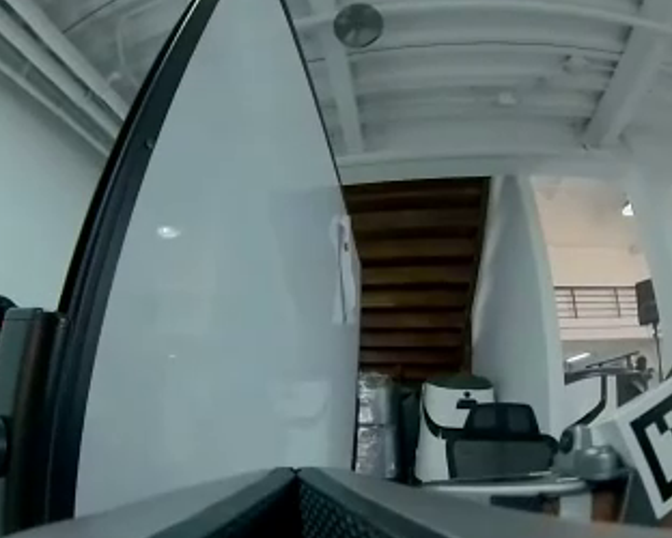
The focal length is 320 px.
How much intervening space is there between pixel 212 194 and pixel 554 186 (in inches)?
136.13

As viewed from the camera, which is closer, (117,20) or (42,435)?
(42,435)

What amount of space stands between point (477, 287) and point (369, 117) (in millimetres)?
1817

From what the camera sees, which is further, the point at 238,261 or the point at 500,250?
the point at 500,250

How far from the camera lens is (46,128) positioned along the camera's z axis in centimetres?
151.0

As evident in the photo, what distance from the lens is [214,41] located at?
0.830ft

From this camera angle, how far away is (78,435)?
0.359ft

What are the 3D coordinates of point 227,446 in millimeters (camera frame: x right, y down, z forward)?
(-98, 166, 263)

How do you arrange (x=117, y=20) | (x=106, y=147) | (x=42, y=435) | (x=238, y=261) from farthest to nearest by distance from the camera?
(x=106, y=147)
(x=117, y=20)
(x=238, y=261)
(x=42, y=435)

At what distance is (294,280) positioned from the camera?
489 mm

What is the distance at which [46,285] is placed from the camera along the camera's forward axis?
1.489m

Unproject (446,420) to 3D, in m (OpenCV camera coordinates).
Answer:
(0.837, 1.088, 2.210)

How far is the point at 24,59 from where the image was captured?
3.899 feet

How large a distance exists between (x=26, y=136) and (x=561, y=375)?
11.248 ft

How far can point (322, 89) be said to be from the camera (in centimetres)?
195.0

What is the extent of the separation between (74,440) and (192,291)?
0.133 metres

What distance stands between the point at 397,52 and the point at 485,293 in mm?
2153

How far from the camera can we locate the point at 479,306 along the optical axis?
307.9 centimetres

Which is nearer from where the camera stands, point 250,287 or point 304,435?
point 250,287

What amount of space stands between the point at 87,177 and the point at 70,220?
0.361 metres

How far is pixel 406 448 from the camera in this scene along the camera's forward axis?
2475 mm

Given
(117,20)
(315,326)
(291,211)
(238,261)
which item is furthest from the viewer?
(117,20)

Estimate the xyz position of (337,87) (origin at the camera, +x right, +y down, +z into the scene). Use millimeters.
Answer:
(29, -1016, 1716)
